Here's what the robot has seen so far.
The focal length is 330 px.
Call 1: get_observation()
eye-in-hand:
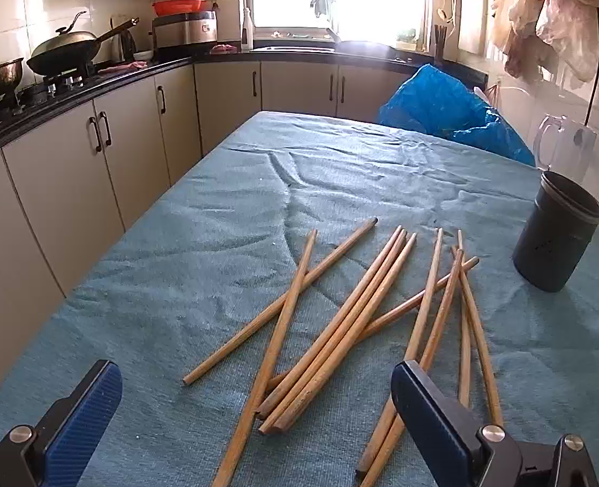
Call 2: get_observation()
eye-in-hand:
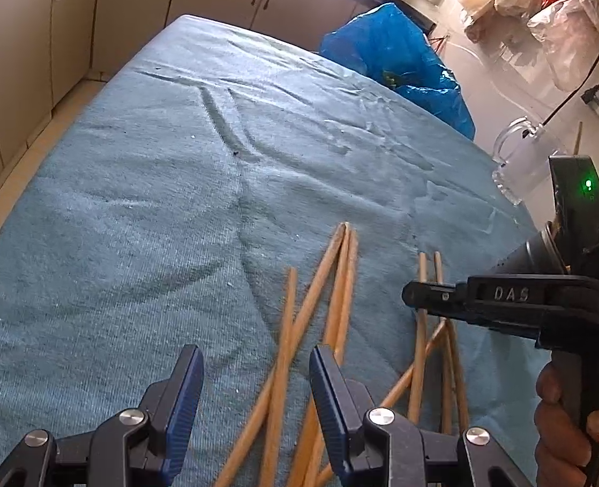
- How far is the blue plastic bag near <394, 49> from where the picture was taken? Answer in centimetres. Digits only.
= 69.8
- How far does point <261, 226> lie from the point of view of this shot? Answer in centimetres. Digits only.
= 22.0
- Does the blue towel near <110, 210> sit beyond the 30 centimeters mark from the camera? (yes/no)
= no
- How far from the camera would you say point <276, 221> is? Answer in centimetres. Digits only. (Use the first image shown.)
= 32.0
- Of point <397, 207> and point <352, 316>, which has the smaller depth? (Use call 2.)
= point <352, 316>
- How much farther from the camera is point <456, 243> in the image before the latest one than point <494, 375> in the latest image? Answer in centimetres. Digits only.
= 7.0
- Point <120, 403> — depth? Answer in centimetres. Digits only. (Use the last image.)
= 12.2
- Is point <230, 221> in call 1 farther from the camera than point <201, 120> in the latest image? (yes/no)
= yes
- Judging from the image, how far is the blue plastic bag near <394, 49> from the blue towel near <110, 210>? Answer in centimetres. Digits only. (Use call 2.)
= 78.7
